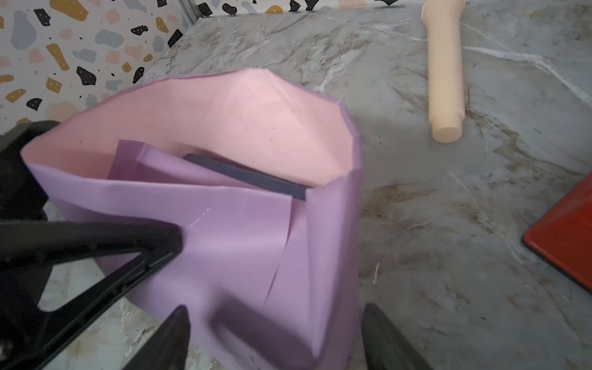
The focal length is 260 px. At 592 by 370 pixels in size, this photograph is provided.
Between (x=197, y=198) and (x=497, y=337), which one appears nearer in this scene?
(x=197, y=198)

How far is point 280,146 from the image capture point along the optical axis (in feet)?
0.46

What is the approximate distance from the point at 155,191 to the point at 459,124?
0.27 m

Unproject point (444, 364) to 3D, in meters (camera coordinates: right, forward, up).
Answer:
(0.101, 0.190, -0.115)

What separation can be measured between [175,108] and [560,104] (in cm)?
35.0

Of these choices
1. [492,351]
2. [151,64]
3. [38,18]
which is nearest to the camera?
[492,351]

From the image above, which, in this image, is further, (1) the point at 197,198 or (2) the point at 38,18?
(2) the point at 38,18

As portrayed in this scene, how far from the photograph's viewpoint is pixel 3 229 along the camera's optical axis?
8.0cm

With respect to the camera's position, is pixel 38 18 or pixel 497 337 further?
pixel 38 18

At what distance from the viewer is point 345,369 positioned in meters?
0.20

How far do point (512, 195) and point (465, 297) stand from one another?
3.73 inches

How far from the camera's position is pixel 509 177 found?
24.2cm

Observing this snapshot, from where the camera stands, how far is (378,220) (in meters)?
0.25

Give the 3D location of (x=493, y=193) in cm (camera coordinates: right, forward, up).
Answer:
(17.2, 23.9, -0.6)

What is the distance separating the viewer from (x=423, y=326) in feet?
0.67

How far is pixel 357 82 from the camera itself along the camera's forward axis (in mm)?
357

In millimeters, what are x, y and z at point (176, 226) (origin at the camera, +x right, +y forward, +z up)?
(-56, 116, -18)

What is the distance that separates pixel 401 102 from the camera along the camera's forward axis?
318 millimetres

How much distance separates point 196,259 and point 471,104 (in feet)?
1.03

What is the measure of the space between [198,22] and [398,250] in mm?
716

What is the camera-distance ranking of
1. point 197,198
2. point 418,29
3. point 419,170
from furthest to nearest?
1. point 418,29
2. point 419,170
3. point 197,198

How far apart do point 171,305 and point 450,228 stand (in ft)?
0.73

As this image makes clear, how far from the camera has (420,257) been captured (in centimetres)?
22.7
